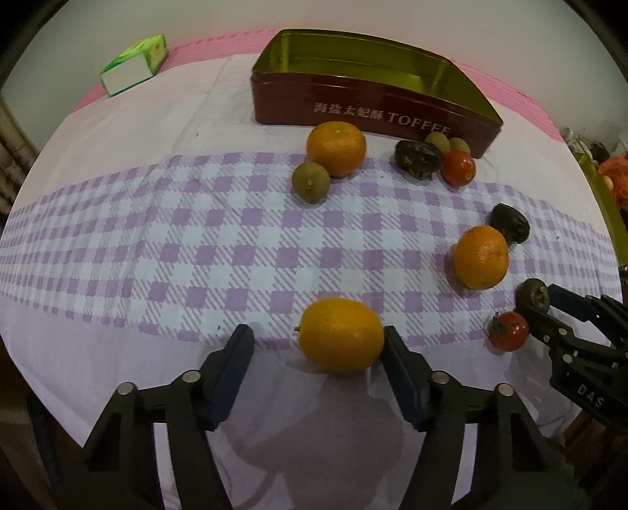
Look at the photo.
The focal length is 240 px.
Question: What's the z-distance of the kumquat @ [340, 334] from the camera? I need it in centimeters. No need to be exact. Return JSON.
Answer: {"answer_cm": 10}

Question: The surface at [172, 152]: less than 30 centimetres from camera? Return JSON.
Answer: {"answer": true}

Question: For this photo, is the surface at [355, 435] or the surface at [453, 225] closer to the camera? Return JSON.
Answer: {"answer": "surface at [355, 435]"}

